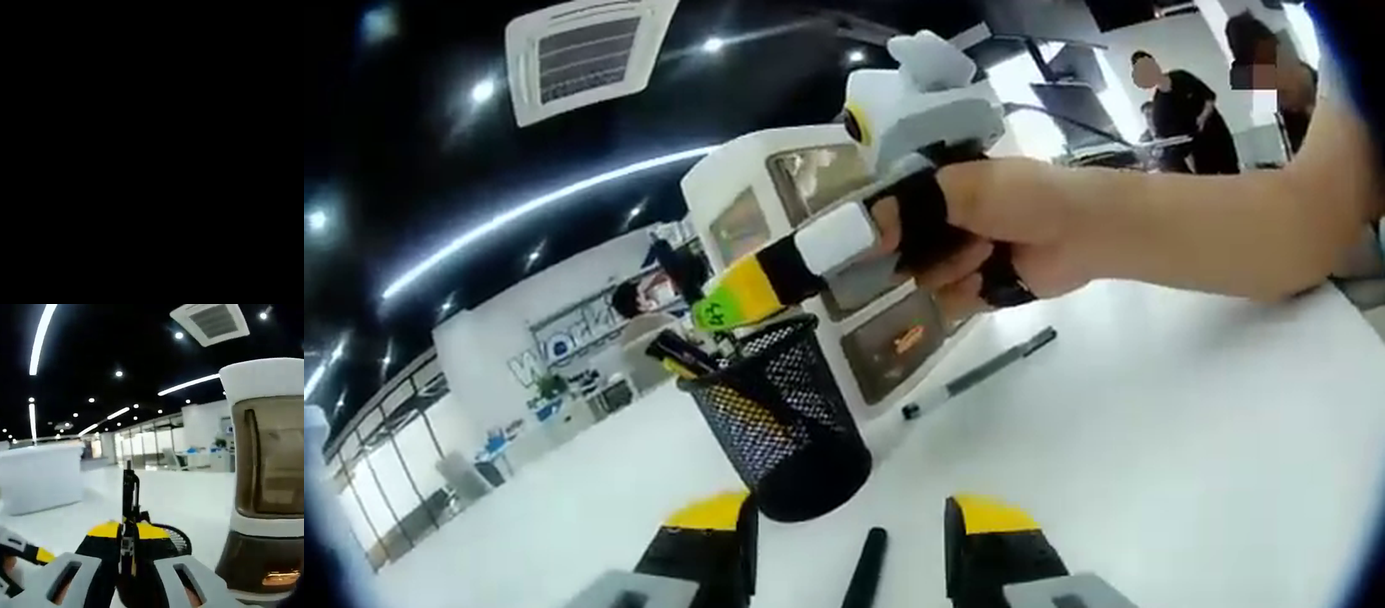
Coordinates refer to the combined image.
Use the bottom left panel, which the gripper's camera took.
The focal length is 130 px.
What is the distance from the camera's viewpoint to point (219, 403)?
4002 millimetres

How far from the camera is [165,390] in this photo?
3.44m

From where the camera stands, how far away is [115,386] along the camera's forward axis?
9.698 ft

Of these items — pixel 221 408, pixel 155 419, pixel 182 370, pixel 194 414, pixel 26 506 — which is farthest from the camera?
pixel 155 419

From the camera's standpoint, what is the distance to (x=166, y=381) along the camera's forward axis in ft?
9.93

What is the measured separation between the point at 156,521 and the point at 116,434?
17.220 feet

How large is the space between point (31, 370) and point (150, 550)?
107.54 inches

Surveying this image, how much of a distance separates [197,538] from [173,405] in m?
4.80

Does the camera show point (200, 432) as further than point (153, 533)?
Yes

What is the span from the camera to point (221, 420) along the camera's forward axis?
4.06 m

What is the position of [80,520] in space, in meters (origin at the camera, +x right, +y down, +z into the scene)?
(-0.204, 0.192, 0.319)

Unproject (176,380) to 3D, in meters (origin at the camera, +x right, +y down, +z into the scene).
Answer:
(0.686, -1.896, 3.013)

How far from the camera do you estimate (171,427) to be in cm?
509.6

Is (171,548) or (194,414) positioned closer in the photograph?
(171,548)

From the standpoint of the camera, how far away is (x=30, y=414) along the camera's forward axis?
2.79m

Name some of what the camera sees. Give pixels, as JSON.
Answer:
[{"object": "mesh pen cup", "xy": [170, 539]}]

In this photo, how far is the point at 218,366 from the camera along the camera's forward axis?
227.3 centimetres

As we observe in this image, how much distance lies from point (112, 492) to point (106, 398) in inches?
140.89
